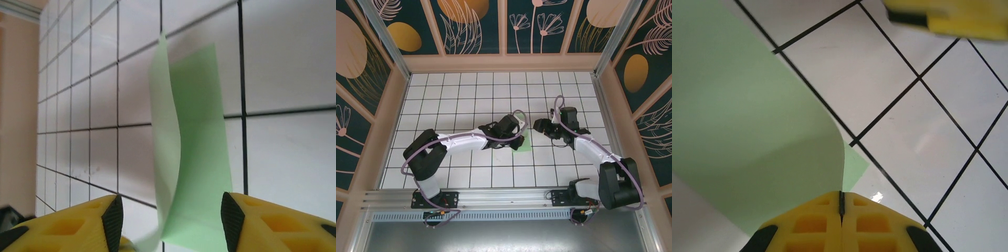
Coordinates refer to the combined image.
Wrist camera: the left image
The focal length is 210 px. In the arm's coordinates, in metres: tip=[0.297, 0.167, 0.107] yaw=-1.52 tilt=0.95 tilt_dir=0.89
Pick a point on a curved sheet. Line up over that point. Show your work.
Curved sheet: at (194, 157)
Spot straight below the gripper: (262, 180)
Error right in the picture ≈ -0.065 m
Error up in the picture ≈ 0.017 m
Picture right, in the arm's axes = (cos(yaw), sin(yaw)) = (cos(-1.52), sin(-1.52)) = (0.051, -0.999)
Picture up, in the arm's axes = (-sin(yaw), cos(yaw)) = (0.999, 0.051)
Move = error right * picture right + error up * picture up = -0.065 * (0.051, -0.999) + 0.017 * (0.999, 0.051) = (0.014, 0.066) m
Target = tip + move = (0.297, 0.167) + (0.014, 0.066) = (0.311, 0.233) m
Distance to move = sqrt(0.014^2 + 0.066^2) = 0.067 m
Already lined up (within 0.02 m)? 0.067 >= 0.02, so no
